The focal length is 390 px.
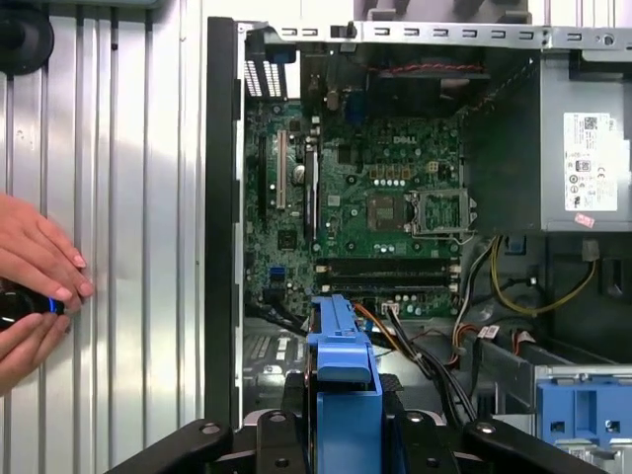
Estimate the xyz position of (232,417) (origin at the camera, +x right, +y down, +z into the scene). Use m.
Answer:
(-0.059, 0.129, 0.286)

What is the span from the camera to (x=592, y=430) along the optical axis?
0.967 ft

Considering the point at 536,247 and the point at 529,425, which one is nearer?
the point at 529,425

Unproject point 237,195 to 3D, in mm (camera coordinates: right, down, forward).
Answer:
(-56, -34, 288)

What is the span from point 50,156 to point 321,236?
333 mm

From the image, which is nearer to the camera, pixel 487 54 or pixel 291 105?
pixel 487 54

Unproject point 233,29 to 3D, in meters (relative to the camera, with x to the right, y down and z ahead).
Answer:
(-0.059, -0.157, 0.287)

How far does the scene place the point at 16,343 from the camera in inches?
15.37

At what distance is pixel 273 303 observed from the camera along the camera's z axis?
39.1 cm

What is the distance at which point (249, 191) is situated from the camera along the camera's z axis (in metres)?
0.441

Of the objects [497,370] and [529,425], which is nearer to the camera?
[529,425]

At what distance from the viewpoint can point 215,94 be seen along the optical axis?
28.4cm

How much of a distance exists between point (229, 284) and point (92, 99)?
334 mm

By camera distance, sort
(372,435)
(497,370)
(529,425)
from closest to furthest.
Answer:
(372,435), (529,425), (497,370)

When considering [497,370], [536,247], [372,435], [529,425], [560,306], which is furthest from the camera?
[536,247]

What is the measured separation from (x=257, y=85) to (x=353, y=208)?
16.6 centimetres

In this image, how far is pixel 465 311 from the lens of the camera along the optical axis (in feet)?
1.430

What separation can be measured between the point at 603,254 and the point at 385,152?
0.746ft

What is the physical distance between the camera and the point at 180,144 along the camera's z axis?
46.1cm

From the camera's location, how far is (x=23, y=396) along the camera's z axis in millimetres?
451

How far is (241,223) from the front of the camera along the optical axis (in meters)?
0.292

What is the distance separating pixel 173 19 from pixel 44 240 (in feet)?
0.970

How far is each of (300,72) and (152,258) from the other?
26.7 centimetres
